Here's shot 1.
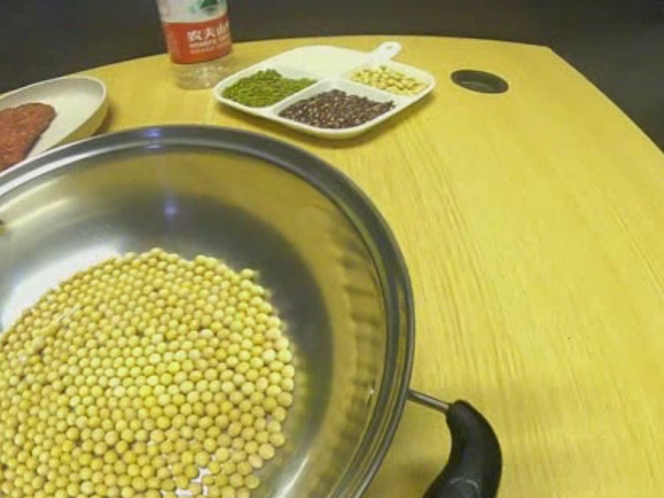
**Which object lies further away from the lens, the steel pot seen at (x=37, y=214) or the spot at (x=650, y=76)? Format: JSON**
{"estimate": "spot at (x=650, y=76)"}

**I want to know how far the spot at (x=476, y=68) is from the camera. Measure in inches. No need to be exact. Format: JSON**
{"estimate_in": 20}

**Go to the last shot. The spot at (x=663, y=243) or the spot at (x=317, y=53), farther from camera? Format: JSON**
{"estimate": "spot at (x=317, y=53)"}

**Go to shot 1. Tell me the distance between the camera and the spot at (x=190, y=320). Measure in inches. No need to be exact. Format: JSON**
{"estimate_in": 9}

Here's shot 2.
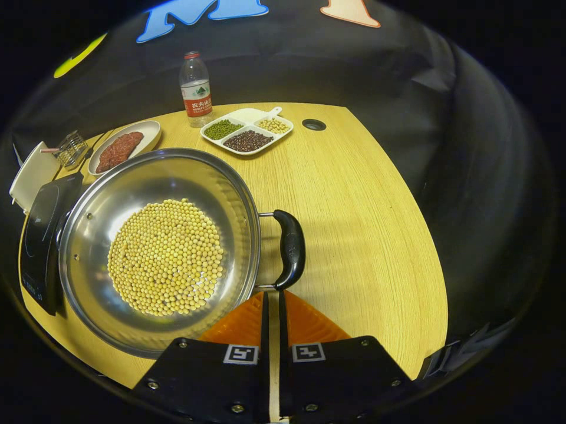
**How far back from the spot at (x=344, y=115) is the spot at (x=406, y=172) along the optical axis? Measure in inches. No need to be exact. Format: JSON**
{"estimate_in": 6}

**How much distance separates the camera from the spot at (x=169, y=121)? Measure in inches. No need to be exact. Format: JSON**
{"estimate_in": 16}

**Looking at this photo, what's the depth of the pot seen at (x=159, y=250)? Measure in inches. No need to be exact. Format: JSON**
{"estimate_in": 7}

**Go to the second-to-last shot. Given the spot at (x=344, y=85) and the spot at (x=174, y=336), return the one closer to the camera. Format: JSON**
{"estimate": "spot at (x=174, y=336)"}

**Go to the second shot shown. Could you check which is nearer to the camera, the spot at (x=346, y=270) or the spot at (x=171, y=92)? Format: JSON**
{"estimate": "spot at (x=346, y=270)"}

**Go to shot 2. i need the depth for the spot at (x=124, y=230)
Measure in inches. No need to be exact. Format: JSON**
{"estimate_in": 7}

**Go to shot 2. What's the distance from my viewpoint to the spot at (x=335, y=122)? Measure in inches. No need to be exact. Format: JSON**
{"estimate_in": 16}

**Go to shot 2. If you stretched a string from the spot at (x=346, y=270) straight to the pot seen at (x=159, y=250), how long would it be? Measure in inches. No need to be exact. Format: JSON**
{"estimate_in": 9}

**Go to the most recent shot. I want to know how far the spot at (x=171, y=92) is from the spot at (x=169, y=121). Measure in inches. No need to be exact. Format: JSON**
{"estimate_in": 4}

